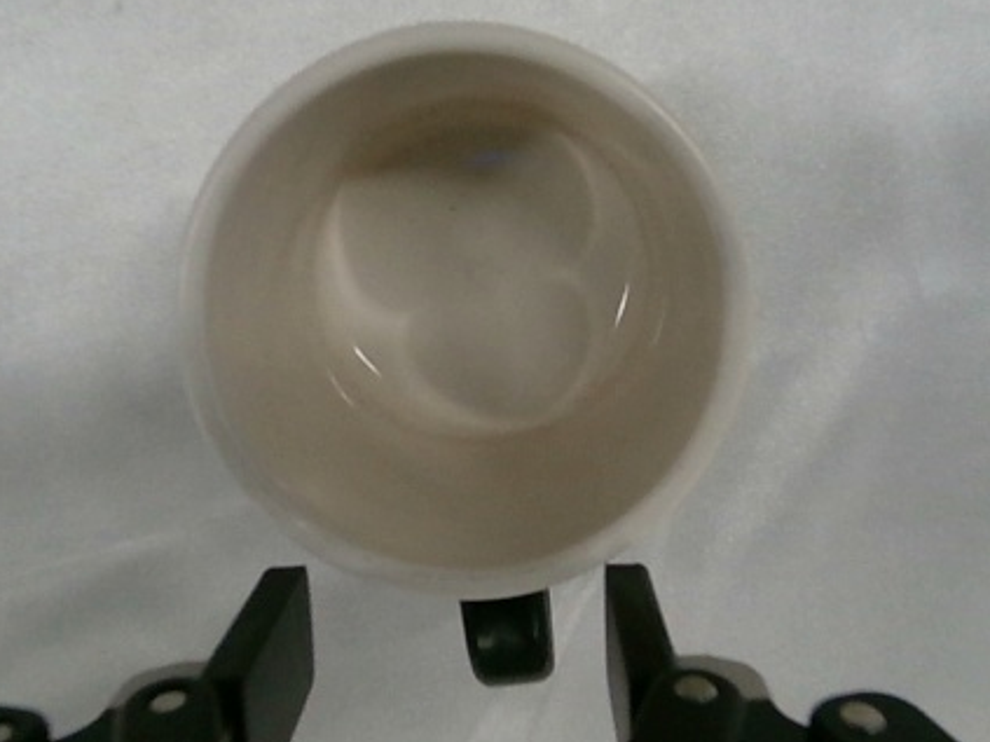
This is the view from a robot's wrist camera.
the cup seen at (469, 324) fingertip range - 3.0 inches
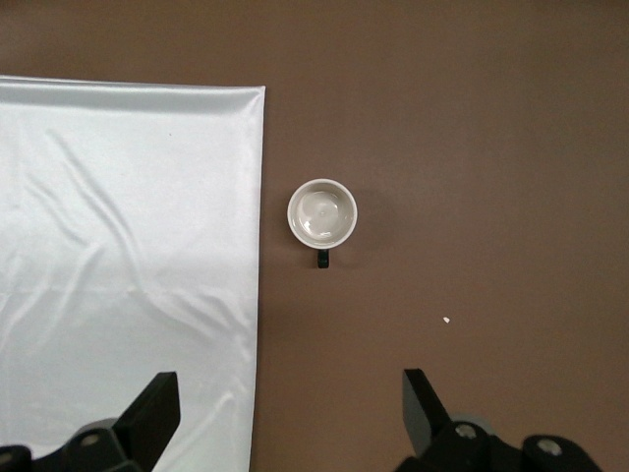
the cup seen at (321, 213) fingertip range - 17.4 inches
